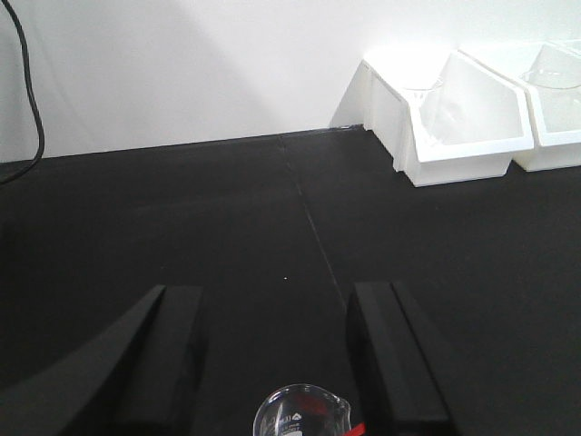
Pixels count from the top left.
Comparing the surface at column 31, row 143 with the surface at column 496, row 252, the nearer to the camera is the surface at column 496, row 252.
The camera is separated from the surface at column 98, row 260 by 20 in.
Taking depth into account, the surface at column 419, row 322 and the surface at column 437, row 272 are 16 in apart.
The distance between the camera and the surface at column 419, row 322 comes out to 4 in.
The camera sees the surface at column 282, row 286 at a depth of 18 in.
